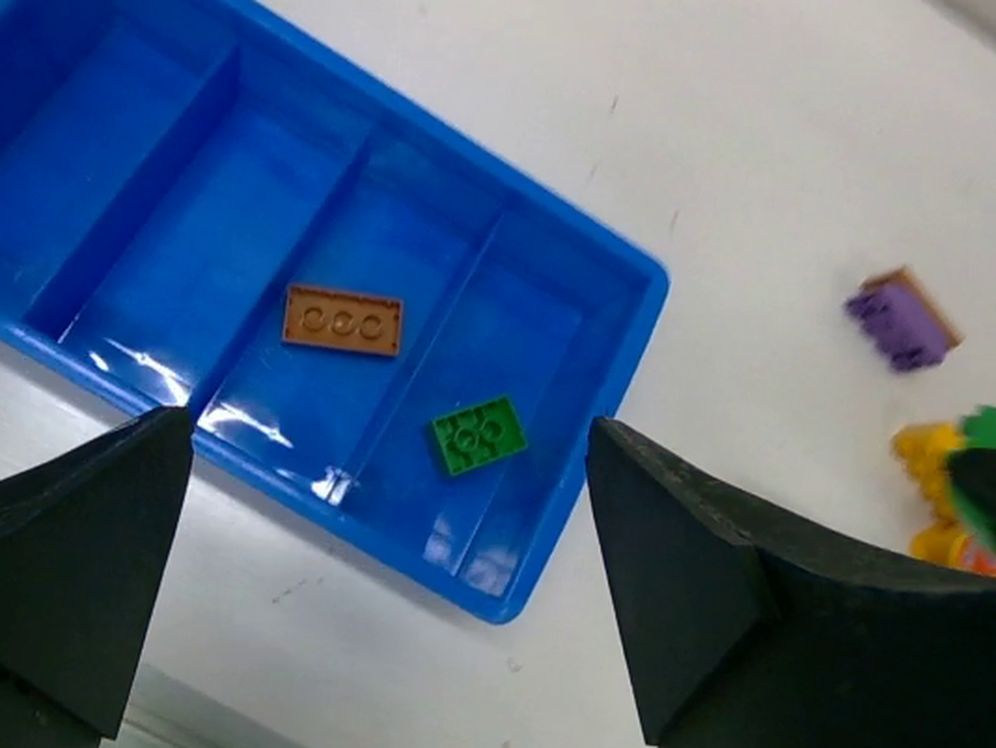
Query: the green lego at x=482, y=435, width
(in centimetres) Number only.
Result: 3.1
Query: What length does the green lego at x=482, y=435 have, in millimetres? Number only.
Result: 45
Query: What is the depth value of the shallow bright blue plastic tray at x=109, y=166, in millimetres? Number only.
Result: 396
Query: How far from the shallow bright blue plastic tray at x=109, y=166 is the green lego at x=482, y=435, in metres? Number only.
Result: 0.249
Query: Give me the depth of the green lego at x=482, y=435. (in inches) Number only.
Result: 15.5
